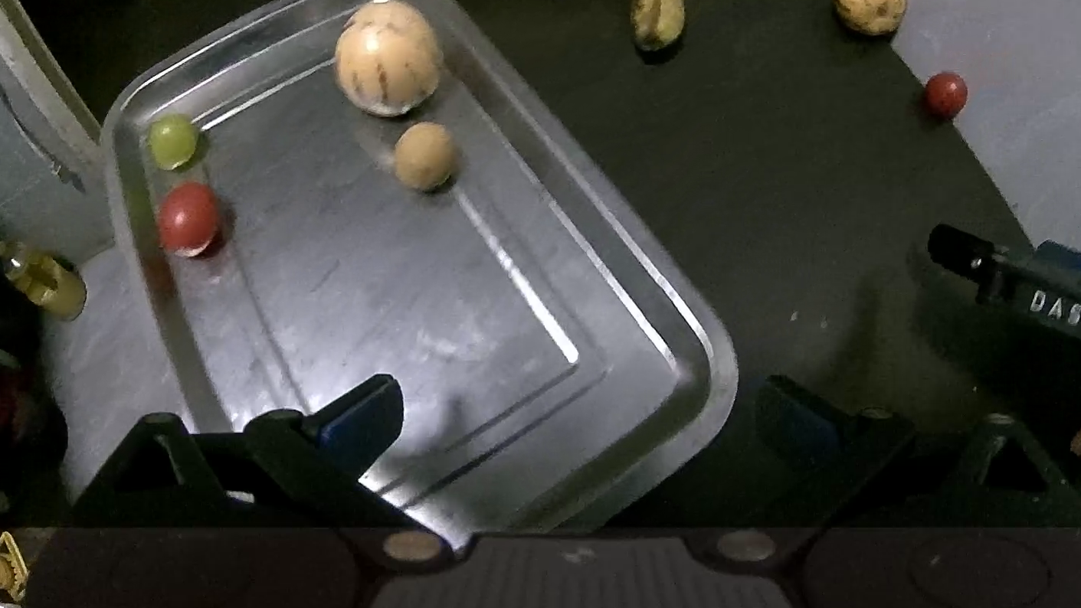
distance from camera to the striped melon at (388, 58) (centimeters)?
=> Approx. 22.8 centimeters.
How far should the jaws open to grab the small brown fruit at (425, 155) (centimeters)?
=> Approx. 2.9 centimeters.
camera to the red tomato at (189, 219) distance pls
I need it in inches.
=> Approx. 7.9 inches.
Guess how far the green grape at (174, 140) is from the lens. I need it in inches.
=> Approx. 8.7 inches.
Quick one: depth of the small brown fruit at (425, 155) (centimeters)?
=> Approx. 22.8 centimeters.
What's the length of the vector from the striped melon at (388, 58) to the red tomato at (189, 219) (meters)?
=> Approx. 0.112 meters.
